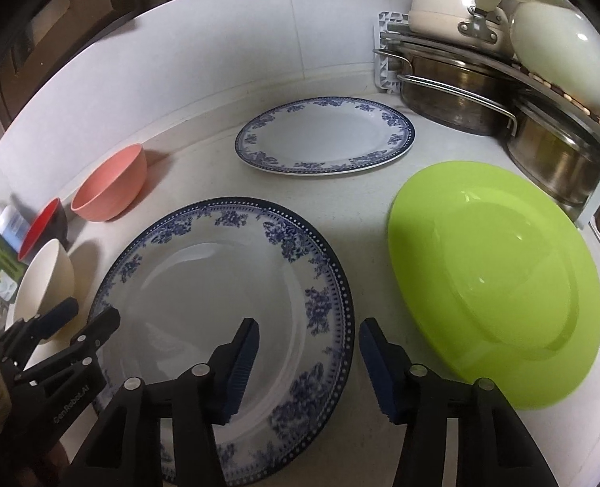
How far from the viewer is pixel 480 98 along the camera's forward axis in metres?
0.200

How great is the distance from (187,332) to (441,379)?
152mm

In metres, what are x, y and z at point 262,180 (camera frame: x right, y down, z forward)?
(-0.038, -0.063, 0.238)

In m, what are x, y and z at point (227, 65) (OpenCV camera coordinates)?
(-0.110, -0.266, 0.280)

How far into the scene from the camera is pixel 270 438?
9.3 cm

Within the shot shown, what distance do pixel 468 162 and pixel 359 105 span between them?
19.4cm

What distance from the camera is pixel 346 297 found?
0.438 feet

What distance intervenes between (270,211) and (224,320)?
89 millimetres

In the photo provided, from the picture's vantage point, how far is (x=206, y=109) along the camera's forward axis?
1.024ft

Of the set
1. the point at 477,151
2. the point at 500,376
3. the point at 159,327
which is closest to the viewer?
the point at 500,376

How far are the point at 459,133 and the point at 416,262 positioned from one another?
26.2 cm

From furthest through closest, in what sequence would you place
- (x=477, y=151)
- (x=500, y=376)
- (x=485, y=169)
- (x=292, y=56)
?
(x=292, y=56) > (x=477, y=151) > (x=485, y=169) > (x=500, y=376)

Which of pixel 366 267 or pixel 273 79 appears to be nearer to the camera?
pixel 366 267

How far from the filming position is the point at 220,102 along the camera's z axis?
1.028 ft

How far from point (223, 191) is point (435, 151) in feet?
0.791

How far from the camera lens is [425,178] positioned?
0.180 metres

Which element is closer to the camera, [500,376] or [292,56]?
[500,376]

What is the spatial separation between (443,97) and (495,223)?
204 millimetres

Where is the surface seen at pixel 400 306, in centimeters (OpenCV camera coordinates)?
(6.1, 3.8, 13.7)

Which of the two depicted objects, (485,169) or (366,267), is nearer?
(366,267)

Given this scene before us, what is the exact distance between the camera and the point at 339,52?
0.315m

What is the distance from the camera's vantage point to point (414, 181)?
0.178 metres

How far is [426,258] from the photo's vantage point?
0.143 meters
